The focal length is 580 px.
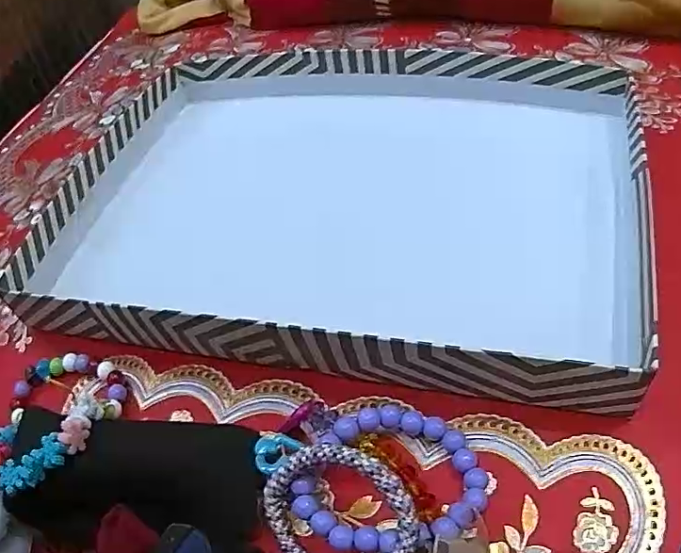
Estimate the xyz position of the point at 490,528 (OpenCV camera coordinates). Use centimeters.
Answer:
(5.4, 9.2, 19.4)

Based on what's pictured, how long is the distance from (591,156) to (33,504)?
1.100 ft

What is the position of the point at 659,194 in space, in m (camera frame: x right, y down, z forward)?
(0.177, -0.052, 0.292)

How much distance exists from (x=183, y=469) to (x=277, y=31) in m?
0.429

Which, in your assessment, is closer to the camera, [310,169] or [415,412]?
[415,412]

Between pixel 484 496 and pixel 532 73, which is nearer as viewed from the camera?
pixel 484 496

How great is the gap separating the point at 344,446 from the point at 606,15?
1.336 feet

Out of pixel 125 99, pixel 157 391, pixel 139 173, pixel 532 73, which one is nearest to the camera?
pixel 157 391

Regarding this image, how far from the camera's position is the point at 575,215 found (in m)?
0.288

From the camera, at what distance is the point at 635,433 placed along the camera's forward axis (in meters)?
0.205

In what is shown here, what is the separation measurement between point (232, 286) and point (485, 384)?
14.3 cm

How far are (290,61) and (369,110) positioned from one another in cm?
7.2

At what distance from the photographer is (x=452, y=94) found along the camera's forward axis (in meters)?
0.373

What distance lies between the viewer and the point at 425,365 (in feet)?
0.717

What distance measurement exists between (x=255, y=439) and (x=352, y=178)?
6.69 inches

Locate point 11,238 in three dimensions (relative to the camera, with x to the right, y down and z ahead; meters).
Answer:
(-0.250, -0.037, 0.390)

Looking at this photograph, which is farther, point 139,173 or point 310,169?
point 139,173

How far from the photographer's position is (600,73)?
32.6 cm

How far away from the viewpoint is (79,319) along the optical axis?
277mm

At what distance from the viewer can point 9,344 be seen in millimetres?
314

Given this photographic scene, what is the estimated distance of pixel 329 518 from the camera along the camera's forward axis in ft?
0.633

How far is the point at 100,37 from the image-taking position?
0.756m

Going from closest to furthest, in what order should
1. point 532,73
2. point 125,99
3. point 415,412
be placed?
point 415,412, point 532,73, point 125,99
